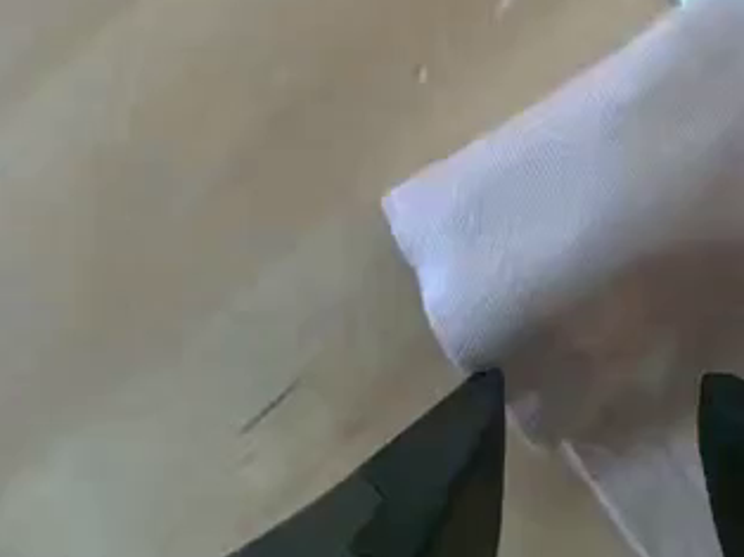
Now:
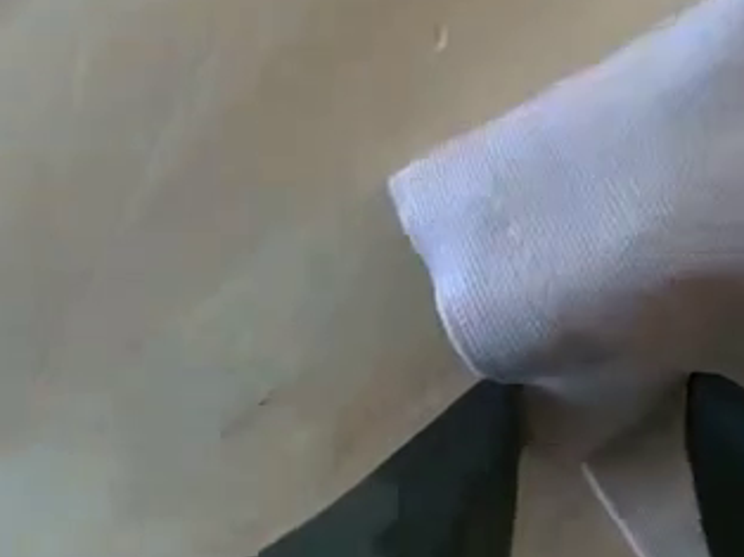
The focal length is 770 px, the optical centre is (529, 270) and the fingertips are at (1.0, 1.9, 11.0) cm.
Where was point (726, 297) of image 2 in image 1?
[676, 273]
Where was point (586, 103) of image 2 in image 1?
[545, 125]
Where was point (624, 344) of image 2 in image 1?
[592, 326]
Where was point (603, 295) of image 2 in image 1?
[564, 287]
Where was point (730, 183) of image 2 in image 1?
[665, 182]
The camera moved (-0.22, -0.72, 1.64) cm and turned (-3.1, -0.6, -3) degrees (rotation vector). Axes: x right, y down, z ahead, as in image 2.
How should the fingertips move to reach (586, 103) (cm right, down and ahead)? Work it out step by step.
In image 1: (545, 125)
Lens distortion: small
Corrected for the turn = (545, 125) rotated by (3.1, 0.6, 3) degrees = (562, 83)
Shift in x = 562 - 586 = -24 px
Pixels from centre = 562 - 529 = 33 px
Depth = (focal length · move right - pixels from centre · move ahead) / shift = (770 · (-0.22) - 33 · 1.64) / (-24) = (-169.4 - 54.12) / (-24) = -223.52 / (-24) = 9.3 cm
Right of the camera = (x - centre x) · depth / focal length = (586 - 529) · 9.3 / 770 = 0.7 cm
Down from the camera = (y - centre y) · depth / focal length = (103 - 270) · 9.3 / 770 = -2.0 cm
From the fingertips = (right, down, depth) - fingertips = (0.7, -2.0, 9.3) - (1.0, 1.9, 11.0) = (-0.3, -3.9, -1.7) cm
If I closed now, would that point be between the fingertips? no
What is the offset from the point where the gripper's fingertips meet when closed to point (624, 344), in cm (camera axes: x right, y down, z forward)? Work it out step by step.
In image 1: (592, 326)
Lens distortion: small
Corrected for the turn = (592, 326) rotated by (3.1, 0.6, 3) degrees = (598, 288)
Shift in y = 288 - 344 = -56 px
Pixels from centre = 288 - 270 = 18 px
Depth = (focal length · move down - pixels from centre · move ahead) / shift = (770 · (-0.72) - 18 · 1.64) / (-56) = (-554.4 - 29.52) / (-56) = -583.92 / (-56) = 10.4 cm
Right of the camera = (x - centre x) · depth / focal length = (624 - 529) · 10.4 / 770 = 1.3 cm
Down from the camera = (y - centre y) · depth / focal length = (344 - 270) · 10.4 / 770 = 1.0 cm
From the fingertips = (right, down, depth) - fingertips = (1.3, 1.0, 10.4) - (1.0, 1.9, 11.0) = (0.3, -0.9, -0.6) cm
If I closed now, would that point be between the fingertips? maybe
